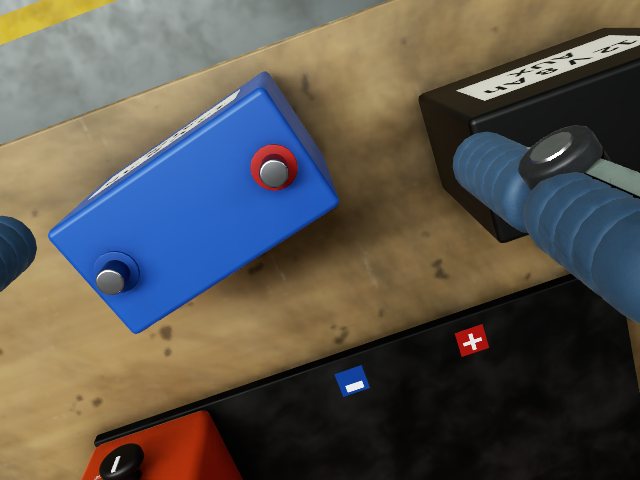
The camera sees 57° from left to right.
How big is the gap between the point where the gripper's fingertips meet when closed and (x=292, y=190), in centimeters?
17.1

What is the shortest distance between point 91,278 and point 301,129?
0.532 feet

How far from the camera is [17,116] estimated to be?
50.01 inches

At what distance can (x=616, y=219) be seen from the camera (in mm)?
84

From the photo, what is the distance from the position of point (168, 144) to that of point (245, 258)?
82 millimetres

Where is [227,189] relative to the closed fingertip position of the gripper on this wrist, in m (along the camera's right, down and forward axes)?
(-0.038, -0.051, 0.161)

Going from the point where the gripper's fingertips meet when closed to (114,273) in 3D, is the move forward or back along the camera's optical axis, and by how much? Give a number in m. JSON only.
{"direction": "forward", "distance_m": 0.156}

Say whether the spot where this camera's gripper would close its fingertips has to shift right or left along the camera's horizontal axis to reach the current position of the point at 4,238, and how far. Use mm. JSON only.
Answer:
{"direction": "left", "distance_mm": 61}

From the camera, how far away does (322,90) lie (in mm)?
438

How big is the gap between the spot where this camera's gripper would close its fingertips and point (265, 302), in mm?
332

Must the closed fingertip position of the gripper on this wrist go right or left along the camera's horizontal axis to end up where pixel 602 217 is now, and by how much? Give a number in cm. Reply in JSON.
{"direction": "right", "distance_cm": 5.6}

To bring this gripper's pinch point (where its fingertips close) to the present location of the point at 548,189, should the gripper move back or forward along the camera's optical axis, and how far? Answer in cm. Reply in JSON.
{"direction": "back", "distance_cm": 6.2}

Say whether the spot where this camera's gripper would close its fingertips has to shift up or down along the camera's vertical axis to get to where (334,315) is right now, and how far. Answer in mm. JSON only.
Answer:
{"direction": "down", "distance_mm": 42}

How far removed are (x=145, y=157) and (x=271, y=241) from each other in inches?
4.16

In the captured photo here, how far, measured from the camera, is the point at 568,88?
320 mm

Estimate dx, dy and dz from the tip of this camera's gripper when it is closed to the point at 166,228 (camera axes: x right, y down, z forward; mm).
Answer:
(-73, -30, 166)

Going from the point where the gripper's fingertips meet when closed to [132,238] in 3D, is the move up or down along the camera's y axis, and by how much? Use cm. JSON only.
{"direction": "up", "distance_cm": 2.4}

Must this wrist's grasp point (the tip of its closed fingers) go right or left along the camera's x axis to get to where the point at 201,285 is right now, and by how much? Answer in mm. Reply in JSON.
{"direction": "left", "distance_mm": 56}

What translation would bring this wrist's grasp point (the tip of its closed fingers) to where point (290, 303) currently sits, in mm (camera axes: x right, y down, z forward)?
(-11, 31, 331)

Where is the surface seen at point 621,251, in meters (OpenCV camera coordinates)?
(0.041, 0.002, 0.079)
